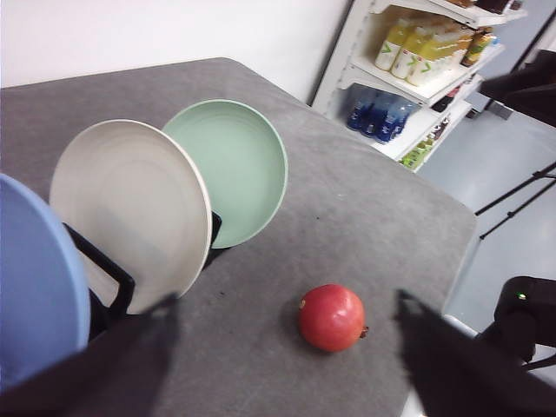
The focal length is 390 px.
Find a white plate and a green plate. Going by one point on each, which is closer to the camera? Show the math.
White plate: at (126, 188), depth ≈ 44.3 cm
Green plate: at (236, 149), depth ≈ 55.5 cm
Compare the depths: 44.3 < 55.5
Closer to the camera: white plate
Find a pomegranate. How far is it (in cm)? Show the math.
Location: (331, 308)
Opposite edges: (323, 285), (339, 350)
Apparent span = √((339 − 323)² + (350 − 285)²) = 67 px
True span ≈ 7.8 cm
Distance from the camera = focal length × true span / apparent span = 390 × 7.8 / 67 = 45.4 cm
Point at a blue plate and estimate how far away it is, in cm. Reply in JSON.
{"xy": [45, 312], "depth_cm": 31.5}
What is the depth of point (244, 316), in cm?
49.5
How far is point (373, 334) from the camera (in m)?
0.545
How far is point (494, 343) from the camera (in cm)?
54.5
